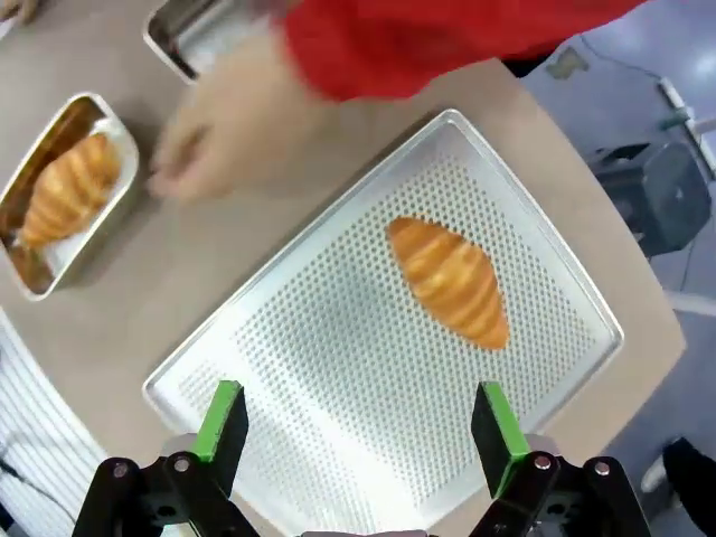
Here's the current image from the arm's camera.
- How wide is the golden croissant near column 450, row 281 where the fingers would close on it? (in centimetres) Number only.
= 7.0
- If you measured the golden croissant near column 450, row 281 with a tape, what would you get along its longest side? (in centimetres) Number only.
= 14.7
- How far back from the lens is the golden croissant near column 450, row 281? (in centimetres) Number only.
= 32.1
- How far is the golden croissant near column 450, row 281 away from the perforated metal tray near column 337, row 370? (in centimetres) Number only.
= 13.3
